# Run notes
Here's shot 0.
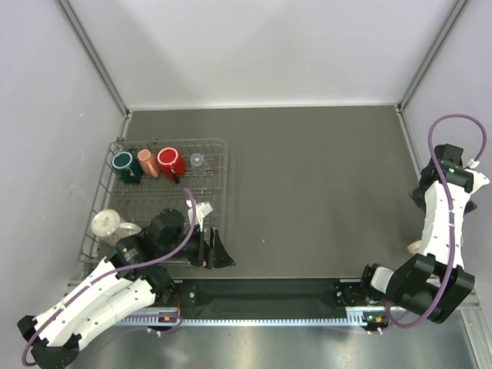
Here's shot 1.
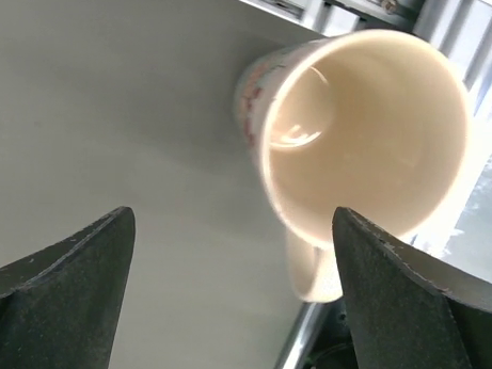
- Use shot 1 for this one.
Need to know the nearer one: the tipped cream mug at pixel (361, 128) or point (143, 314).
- Pretty sure it's the tipped cream mug at pixel (361, 128).
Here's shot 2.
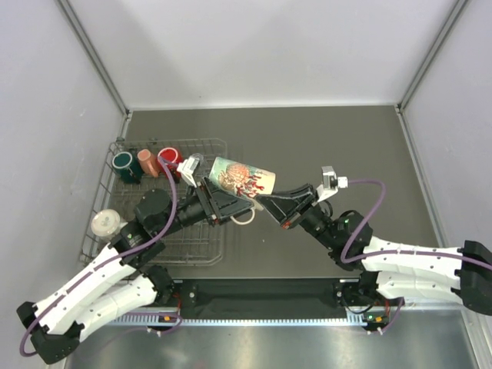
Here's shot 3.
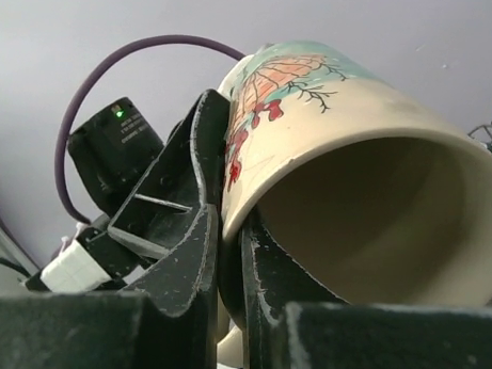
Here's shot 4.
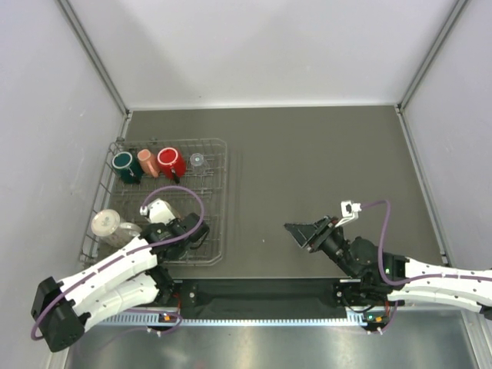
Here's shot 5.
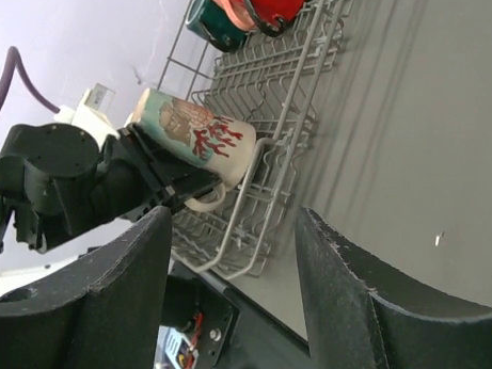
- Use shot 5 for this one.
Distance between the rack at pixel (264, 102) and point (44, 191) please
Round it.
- I'd say 34 centimetres.
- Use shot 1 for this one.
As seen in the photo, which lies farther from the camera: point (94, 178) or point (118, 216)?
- Farther: point (94, 178)
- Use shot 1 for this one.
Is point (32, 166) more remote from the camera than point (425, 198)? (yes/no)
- yes
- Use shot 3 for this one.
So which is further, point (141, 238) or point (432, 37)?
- Point (432, 37) is further.
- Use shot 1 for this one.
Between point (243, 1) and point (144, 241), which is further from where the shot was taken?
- Probably point (144, 241).
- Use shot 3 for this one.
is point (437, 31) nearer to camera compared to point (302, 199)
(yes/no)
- no
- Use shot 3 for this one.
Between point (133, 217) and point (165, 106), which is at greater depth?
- Point (165, 106), by depth.
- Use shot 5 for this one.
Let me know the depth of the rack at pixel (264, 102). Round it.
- Maybe 58 centimetres.
